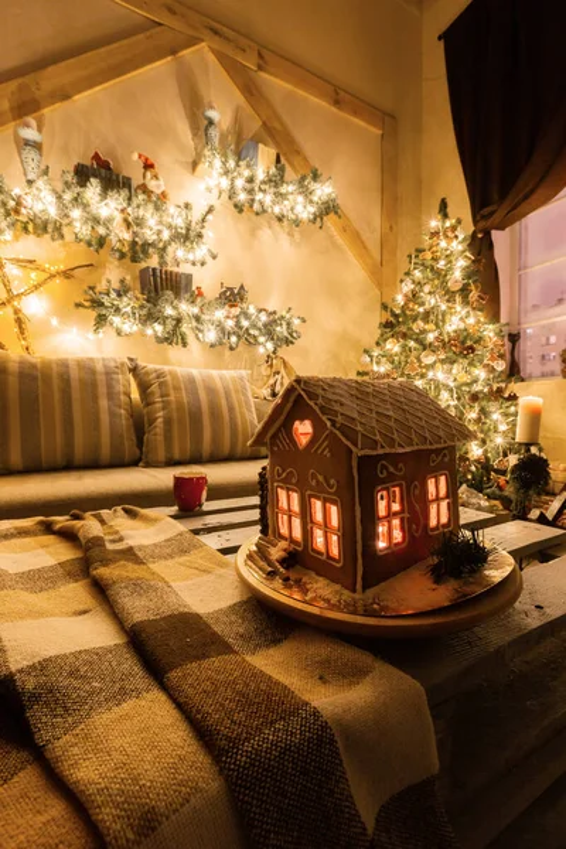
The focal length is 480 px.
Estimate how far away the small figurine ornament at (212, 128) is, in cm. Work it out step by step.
Endpoints: (211, 107), (211, 148)
Real size ≈ 23.5 cm
Size in pixels = 148 − 107 = 41 px
Depth = focal length × real size ÷ size in pixels = 480 × 23.5 ÷ 41 = 275.1 cm
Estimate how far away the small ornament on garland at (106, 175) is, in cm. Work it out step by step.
Endpoints: (74, 166), (131, 191)
Real size ≈ 31.4 cm
Size in pixels = √((131 − 74)² + (191 − 166)²) = 62 px
Depth = focal length × real size ÷ size in pixels = 480 × 31.4 ÷ 62 = 243.1 cm
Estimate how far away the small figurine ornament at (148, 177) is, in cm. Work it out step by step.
Endpoints: (139, 152), (155, 198)
Real size ≈ 24.9 cm
Size in pixels = √((155 − 139)² + (198 − 152)²) = 49 px
Depth = focal length × real size ÷ size in pixels = 480 × 24.9 ÷ 49 = 243.9 cm
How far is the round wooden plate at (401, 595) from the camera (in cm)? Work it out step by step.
Endpoints: (237, 575), (523, 582)
Real size ≈ 33.1 cm
Size in pixels = √((523 − 237)² + (582 − 575)²) = 286 px
Depth = focal length × real size ÷ size in pixels = 480 × 33.1 ÷ 286 = 55.6 cm
